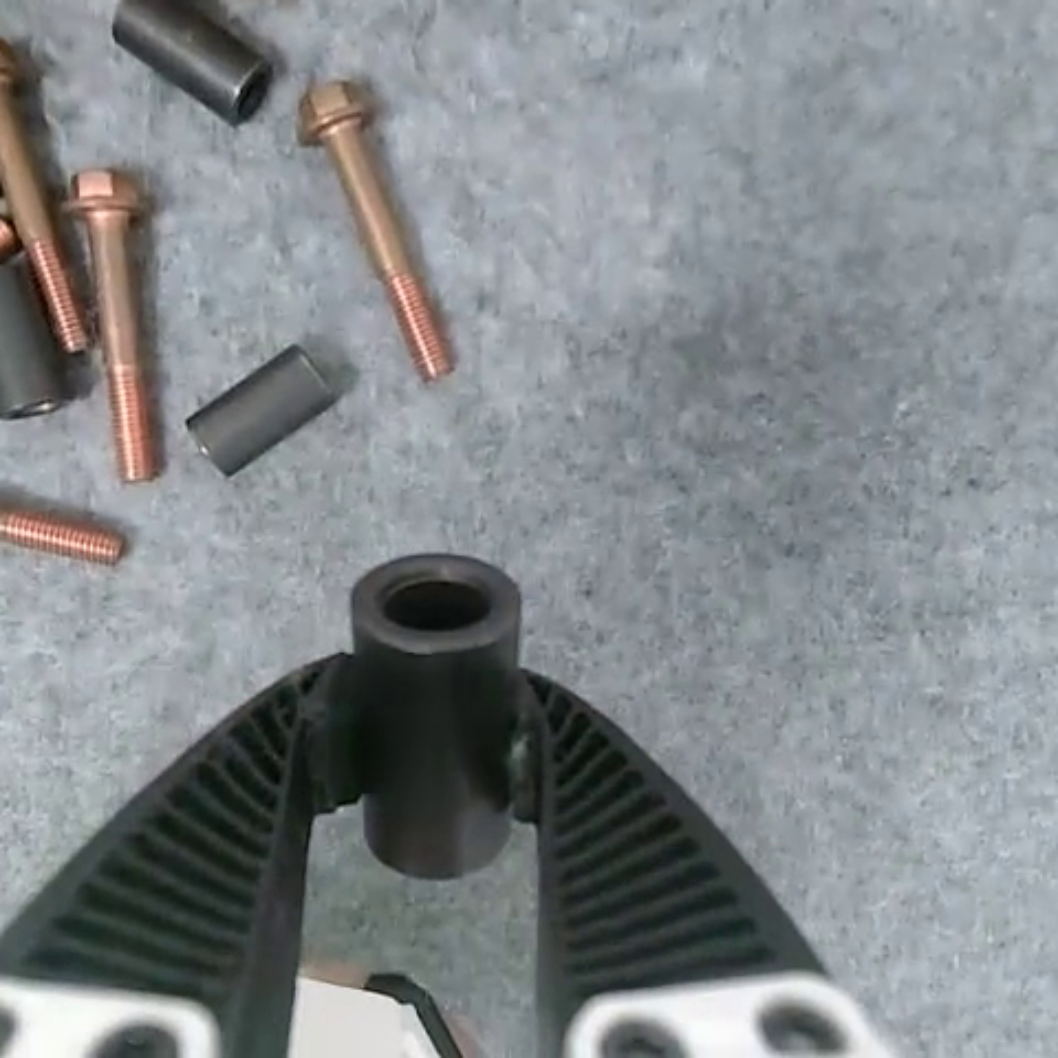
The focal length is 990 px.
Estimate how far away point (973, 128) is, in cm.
27.4
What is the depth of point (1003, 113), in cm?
27.5
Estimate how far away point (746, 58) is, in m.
0.27
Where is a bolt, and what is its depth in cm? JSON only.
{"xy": [338, 111], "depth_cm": 24.0}
